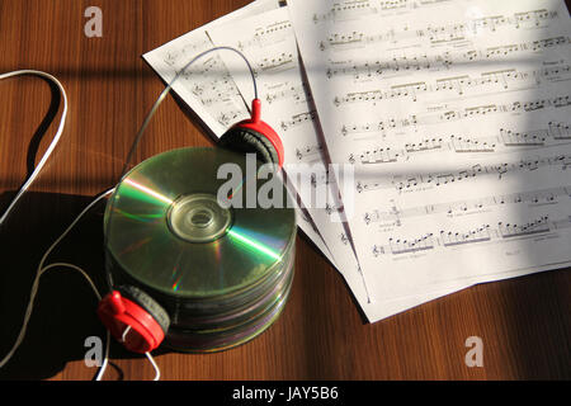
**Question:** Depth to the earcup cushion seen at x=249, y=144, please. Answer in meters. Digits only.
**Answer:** 0.556

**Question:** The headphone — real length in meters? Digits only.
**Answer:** 0.172

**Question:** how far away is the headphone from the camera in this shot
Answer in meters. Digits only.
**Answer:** 0.490

